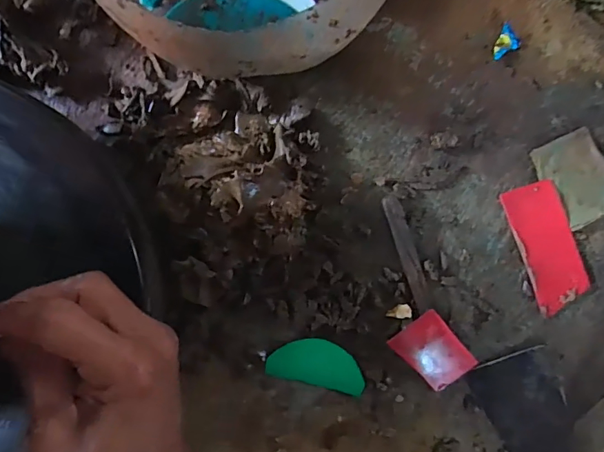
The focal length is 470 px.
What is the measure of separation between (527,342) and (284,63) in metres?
0.309

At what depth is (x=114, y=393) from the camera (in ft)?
0.751

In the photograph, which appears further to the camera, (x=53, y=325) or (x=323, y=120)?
(x=323, y=120)

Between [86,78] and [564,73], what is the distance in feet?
1.353

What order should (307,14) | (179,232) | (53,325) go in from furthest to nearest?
1. (179,232)
2. (307,14)
3. (53,325)

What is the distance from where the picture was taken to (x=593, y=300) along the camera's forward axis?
0.411m

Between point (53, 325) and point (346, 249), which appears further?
point (346, 249)

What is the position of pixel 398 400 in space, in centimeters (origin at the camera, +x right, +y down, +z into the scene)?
(8.4, 15.2, 41.0)

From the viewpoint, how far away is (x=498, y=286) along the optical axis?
0.410m

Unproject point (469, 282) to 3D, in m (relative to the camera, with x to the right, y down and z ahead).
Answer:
(0.145, 0.049, 0.410)

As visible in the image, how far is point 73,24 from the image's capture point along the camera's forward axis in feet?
1.310

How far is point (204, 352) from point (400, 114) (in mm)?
267

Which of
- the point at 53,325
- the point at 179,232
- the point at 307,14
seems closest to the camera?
the point at 53,325

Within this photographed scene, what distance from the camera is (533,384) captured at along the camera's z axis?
405mm

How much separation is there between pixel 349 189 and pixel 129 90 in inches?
7.85

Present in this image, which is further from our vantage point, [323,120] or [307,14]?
[323,120]

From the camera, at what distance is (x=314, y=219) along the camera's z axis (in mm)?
402

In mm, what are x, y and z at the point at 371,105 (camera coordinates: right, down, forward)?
(60, -105, 408)

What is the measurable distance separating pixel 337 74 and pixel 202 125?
0.406ft

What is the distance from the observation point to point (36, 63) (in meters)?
0.383

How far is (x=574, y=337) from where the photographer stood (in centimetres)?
41.3

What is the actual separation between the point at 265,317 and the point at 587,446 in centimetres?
29.2

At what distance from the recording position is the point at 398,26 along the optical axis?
0.406 metres
